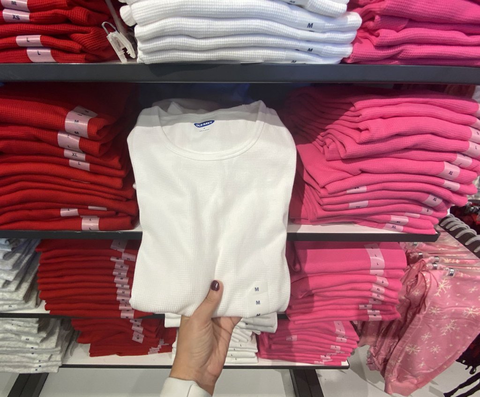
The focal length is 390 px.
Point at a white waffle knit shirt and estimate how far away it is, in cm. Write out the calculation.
Pixel: (233, 27)
Edge pixels: (135, 27), (356, 33)
Span in pixels = √((356 − 135)² + (33 − 27)²) = 221 px
Physical span ≈ 28.0 cm
Depth = focal length × physical span / span in pixels = 390 × 28.0 / 221 = 49.4 cm
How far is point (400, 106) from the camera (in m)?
0.583
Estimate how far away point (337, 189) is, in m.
0.622
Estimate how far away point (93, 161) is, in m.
0.619
